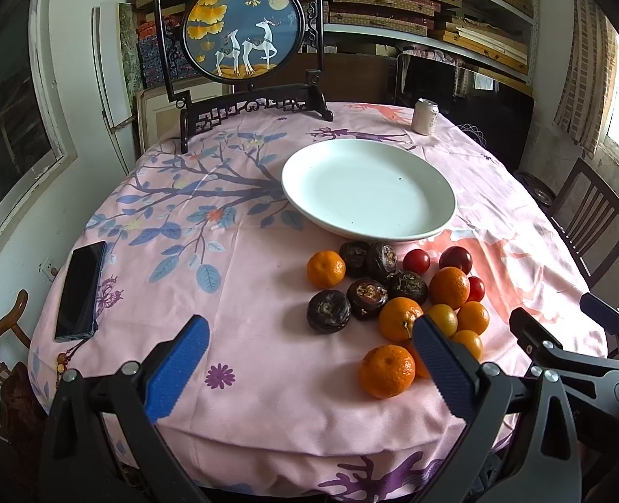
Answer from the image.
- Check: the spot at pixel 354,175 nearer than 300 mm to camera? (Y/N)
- N
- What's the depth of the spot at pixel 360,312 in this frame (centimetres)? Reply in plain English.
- The distance between the lens and the spot at pixel 360,312 is 22.2 cm.
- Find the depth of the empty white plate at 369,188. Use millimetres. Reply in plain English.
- The depth of the empty white plate at 369,188 is 362 mm.
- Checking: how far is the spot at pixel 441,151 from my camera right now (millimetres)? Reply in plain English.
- The distance between the lens and the spot at pixel 441,151 is 467 mm.
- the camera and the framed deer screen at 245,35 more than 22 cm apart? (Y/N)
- Y
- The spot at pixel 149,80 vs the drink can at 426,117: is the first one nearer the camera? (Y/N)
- N
